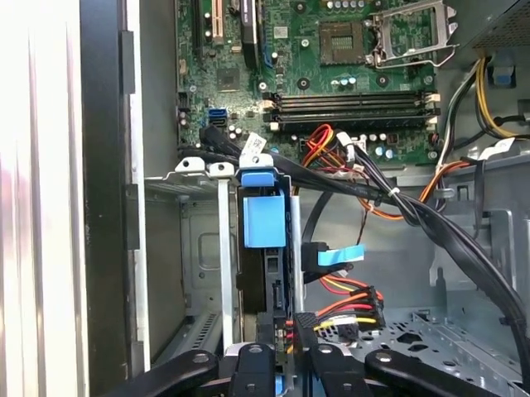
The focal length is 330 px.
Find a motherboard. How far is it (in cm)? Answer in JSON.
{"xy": [277, 69], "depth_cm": 31.0}
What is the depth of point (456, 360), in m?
0.226
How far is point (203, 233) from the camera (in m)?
0.324
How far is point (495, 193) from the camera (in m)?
0.232
